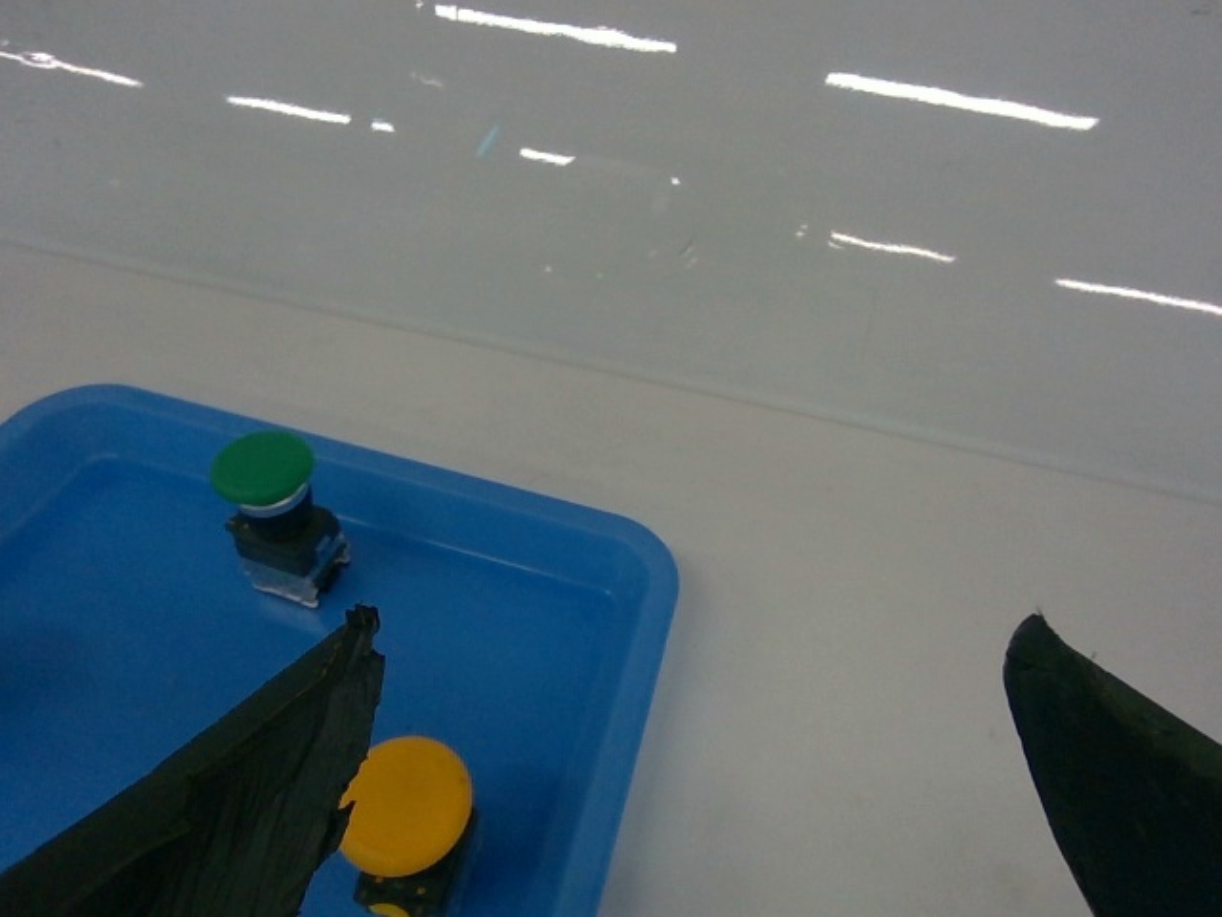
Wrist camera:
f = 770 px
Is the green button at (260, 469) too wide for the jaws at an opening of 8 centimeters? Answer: no
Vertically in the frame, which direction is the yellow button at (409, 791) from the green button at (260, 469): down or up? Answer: down
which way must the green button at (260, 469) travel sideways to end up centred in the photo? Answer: right
